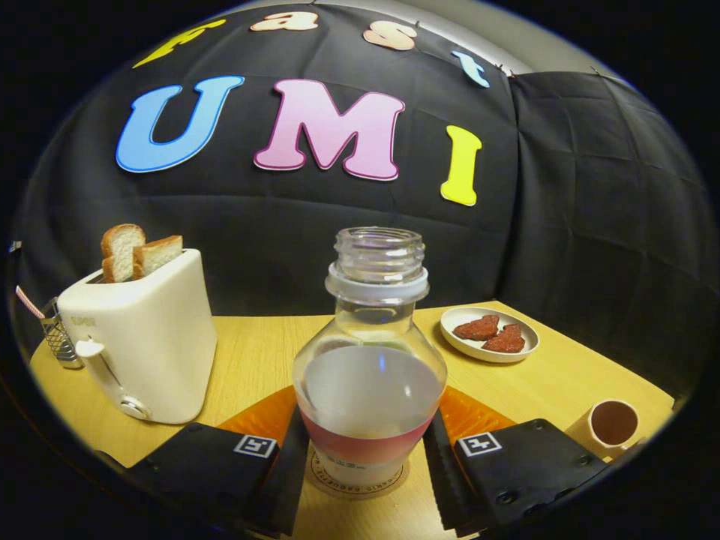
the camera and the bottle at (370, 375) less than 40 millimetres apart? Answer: No.
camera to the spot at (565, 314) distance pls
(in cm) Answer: Approximately 71.3 centimetres.
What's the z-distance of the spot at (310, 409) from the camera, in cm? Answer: Approximately 7.9 centimetres.
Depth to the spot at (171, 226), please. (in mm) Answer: Approximately 388 millimetres.
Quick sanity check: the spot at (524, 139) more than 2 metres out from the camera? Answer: No.
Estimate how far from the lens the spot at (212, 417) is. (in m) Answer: Approximately 0.169 metres.
